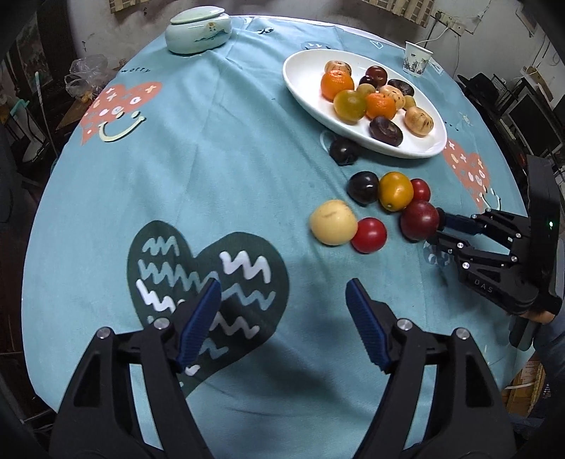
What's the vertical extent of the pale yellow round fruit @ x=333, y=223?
0.031 metres
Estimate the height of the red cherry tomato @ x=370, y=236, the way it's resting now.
0.021 metres
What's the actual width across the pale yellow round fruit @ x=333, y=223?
0.035 metres
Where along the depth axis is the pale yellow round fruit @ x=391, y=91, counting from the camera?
0.245 metres
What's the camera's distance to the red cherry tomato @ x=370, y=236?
0.169 metres
